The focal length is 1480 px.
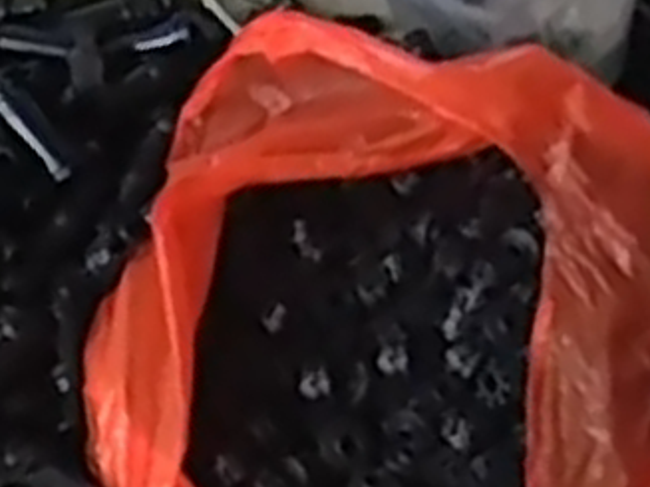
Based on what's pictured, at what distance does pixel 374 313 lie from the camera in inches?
22.99

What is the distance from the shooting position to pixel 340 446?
0.55m

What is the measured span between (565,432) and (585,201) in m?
0.09

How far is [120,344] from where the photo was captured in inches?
21.76

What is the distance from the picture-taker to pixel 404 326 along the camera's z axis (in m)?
0.58

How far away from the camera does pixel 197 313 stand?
55.5cm

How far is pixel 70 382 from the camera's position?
57.1cm

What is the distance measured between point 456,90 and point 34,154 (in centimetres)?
19.1

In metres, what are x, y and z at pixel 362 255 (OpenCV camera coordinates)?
(0.015, 0.005, 0.593)

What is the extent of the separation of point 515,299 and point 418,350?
0.140 feet

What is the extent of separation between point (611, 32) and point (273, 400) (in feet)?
0.91

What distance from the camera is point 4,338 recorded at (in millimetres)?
564

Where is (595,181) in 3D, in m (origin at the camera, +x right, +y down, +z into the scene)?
(0.099, -0.023, 0.555)

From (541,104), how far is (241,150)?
116 millimetres

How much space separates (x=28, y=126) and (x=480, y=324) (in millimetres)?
211

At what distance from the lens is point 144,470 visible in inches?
20.63

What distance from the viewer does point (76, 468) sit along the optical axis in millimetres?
540

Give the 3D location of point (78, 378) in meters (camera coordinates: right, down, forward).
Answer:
(-0.096, 0.053, 0.572)
